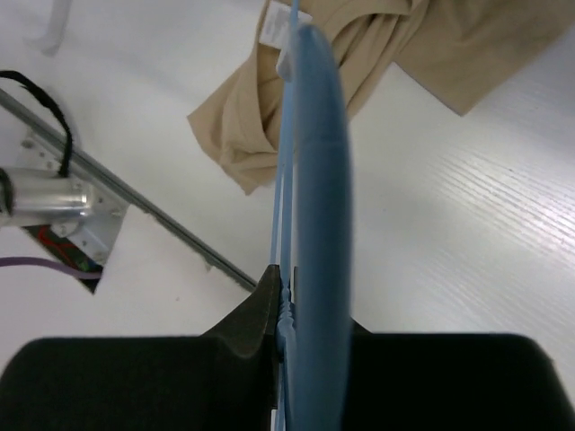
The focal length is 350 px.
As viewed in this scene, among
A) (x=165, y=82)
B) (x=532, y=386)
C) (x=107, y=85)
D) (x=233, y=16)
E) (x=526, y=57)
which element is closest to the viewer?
(x=532, y=386)

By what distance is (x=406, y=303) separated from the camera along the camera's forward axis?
297 millimetres

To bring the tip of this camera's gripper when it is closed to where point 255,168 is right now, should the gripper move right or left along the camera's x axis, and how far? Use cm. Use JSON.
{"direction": "left", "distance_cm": 3.1}

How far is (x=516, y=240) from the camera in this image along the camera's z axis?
0.264 m

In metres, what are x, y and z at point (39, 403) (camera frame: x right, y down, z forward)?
(-0.021, 0.015, 0.029)

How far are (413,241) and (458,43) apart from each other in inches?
6.22

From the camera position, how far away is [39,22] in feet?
1.438

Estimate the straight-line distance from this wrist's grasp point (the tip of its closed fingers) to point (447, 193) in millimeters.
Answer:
187

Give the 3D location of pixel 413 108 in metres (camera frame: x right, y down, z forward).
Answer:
(0.098, -0.091, 0.288)

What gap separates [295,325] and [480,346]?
2.26 inches

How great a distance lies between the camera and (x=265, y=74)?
298 mm

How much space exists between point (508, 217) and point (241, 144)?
22.0cm

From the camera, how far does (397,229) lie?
0.297 m

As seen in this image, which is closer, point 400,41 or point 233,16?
point 400,41

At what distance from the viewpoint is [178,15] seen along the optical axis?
1.222 feet

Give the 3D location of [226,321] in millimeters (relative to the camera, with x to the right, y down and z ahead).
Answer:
(-16, 25, 86)

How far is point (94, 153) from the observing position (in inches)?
16.89

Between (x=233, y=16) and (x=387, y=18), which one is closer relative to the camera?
(x=387, y=18)

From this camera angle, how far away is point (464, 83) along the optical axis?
0.879ft

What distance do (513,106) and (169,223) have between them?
1.109 feet

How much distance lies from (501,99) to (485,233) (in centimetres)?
10.2

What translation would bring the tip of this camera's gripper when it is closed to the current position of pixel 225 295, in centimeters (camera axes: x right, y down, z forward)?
(-6.6, 5.6, 21.1)

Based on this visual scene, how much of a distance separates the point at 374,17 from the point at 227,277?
26.6 centimetres

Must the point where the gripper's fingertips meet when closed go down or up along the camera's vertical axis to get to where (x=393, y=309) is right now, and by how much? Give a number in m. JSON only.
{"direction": "down", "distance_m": 0.055}

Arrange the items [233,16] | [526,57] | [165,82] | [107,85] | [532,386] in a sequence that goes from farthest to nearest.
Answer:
[107,85] > [165,82] > [233,16] > [526,57] > [532,386]

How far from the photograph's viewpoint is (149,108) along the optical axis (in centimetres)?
39.3

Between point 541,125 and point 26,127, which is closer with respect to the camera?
point 541,125
